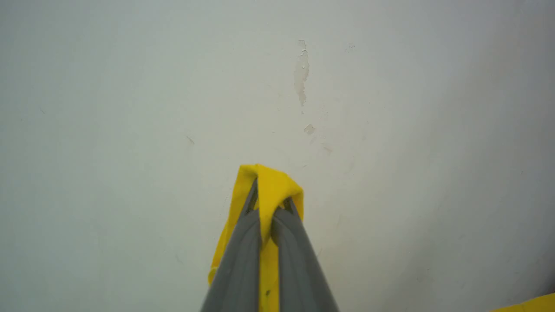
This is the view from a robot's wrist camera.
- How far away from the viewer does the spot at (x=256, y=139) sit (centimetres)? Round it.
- around 33 cm
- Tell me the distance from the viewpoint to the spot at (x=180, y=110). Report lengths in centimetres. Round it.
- around 31 cm
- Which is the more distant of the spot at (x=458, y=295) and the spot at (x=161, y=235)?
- the spot at (x=458, y=295)
